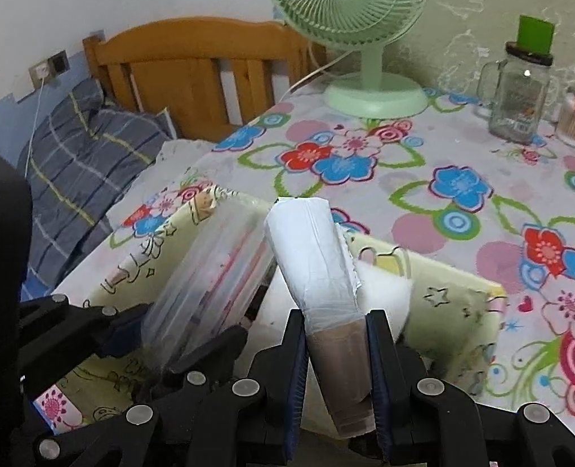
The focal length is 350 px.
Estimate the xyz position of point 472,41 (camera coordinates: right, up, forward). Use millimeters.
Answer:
(303, 333, 465)

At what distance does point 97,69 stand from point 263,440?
137.4 centimetres

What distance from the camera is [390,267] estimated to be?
17.6 centimetres

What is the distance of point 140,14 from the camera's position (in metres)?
0.816

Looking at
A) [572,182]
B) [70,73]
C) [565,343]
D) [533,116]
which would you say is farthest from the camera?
[70,73]

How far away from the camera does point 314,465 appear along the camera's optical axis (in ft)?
0.574

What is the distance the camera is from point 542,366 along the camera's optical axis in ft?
0.642

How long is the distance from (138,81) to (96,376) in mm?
1053

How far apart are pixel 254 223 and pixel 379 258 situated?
6.8 centimetres

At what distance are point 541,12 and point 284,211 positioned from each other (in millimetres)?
568

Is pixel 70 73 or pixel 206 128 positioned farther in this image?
pixel 70 73

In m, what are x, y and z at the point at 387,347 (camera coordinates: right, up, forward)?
(0.028, -0.033, 0.093)

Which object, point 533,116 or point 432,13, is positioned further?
point 432,13

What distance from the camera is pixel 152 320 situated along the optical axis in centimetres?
14.7

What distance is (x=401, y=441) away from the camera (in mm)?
63

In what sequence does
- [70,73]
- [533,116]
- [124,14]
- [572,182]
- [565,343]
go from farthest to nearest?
1. [70,73]
2. [124,14]
3. [533,116]
4. [572,182]
5. [565,343]

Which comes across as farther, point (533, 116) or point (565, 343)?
point (533, 116)

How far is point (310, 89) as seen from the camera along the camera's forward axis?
587mm

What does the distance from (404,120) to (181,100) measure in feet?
2.256

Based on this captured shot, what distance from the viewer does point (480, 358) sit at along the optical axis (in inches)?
4.88

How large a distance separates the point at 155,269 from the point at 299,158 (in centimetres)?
26.4

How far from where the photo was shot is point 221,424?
0.068 metres

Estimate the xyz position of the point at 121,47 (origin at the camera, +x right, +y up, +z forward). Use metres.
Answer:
(-0.550, 0.583, 0.905)
